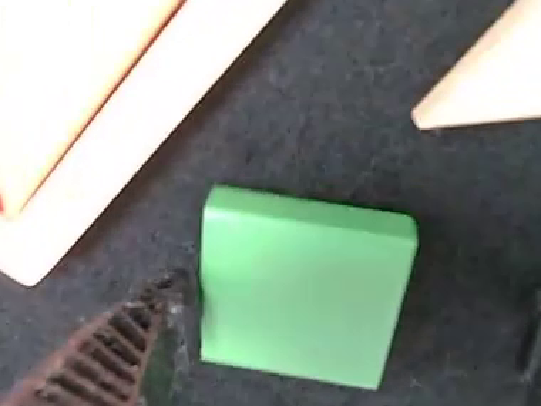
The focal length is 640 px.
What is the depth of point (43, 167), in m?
0.109
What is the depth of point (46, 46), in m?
0.098
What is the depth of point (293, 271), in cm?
11.3
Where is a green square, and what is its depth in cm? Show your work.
Pixel: (302, 278)
Opposite edges: (201, 272), (400, 303)
Apparent span = √((400 − 201)² + (303 − 272)²) = 201 px
Actual span ≈ 3.6 cm
Depth = focal length × actual span / apparent span = 640 × 3.6 / 201 = 11.5 cm
